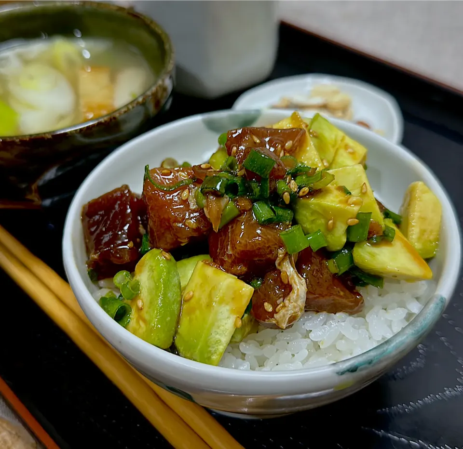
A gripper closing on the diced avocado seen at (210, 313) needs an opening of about 18mm.
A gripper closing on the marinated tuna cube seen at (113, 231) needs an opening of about 21mm.
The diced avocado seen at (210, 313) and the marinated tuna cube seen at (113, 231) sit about 53mm from each other.
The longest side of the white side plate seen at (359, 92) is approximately 92mm.
